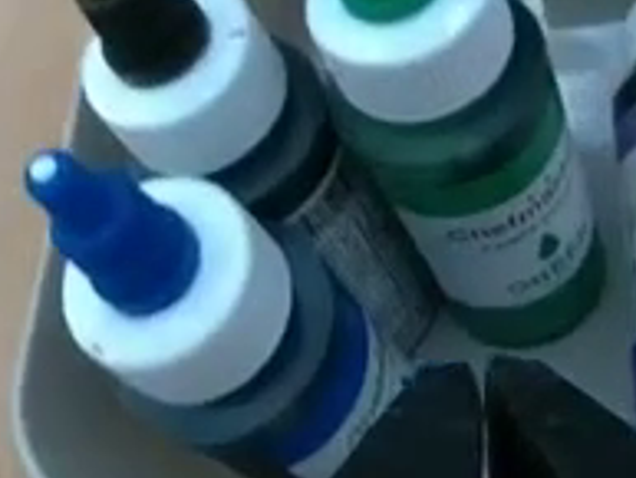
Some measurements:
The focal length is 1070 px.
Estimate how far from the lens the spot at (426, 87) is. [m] 0.145 m.
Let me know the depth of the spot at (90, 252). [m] 0.125 m.
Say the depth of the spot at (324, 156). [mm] 167 mm.
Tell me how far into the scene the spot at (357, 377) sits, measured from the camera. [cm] 15.6 cm.
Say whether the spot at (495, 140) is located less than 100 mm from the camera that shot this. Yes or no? No.
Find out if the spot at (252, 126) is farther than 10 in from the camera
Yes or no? No.
